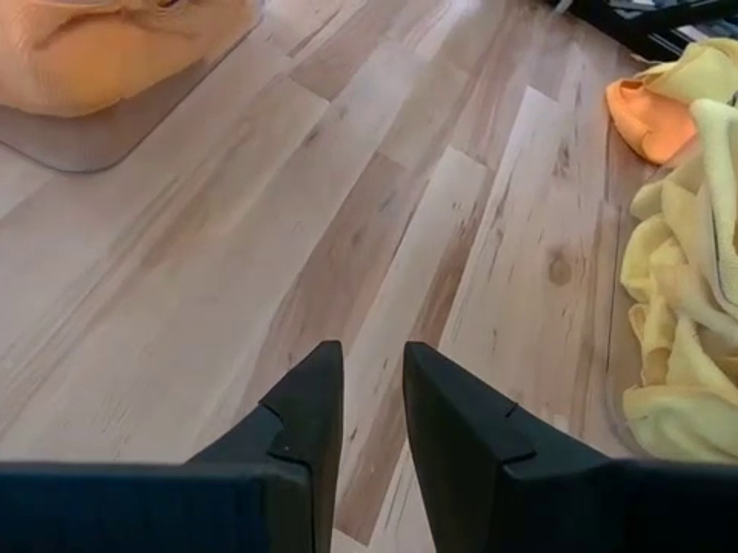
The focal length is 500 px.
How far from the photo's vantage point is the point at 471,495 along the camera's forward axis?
0.224ft

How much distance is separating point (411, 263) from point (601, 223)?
7.45 inches

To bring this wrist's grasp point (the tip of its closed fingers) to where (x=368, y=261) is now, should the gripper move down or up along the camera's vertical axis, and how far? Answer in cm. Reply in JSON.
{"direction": "up", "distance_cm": 2.9}

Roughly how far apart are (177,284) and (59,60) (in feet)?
0.393

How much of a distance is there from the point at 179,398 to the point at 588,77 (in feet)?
1.694

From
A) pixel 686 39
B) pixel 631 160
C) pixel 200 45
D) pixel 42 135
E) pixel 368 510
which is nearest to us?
pixel 368 510

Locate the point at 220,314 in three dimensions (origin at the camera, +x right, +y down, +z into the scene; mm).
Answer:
(-75, 19, 245)

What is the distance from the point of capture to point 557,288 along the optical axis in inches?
13.76

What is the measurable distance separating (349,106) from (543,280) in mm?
184

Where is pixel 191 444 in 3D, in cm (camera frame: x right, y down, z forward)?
(-7.7, 7.3, 20.9)

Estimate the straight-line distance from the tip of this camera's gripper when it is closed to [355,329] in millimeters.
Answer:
162

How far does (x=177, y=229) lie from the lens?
0.259 metres

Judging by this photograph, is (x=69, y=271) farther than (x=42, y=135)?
No

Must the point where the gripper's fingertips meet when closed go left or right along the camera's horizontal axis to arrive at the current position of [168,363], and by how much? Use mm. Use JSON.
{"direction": "left", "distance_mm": 95}

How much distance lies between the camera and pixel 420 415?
89 millimetres

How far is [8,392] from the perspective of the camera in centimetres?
19.1

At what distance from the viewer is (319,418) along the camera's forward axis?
0.069 m

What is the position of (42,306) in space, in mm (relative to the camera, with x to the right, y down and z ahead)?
(-147, 13, 212)

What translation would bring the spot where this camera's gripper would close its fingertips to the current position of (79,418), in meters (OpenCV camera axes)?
(-0.122, 0.039, 0.087)

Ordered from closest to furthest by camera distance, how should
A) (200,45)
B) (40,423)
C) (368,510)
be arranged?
(40,423), (368,510), (200,45)

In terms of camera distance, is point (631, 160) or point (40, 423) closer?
point (40, 423)

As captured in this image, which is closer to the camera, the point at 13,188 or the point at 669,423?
the point at 13,188

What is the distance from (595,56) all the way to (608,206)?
242mm

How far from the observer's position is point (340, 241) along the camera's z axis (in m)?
0.298

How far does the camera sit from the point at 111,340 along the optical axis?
0.217 meters

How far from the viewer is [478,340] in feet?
0.985

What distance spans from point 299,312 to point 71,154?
150 mm
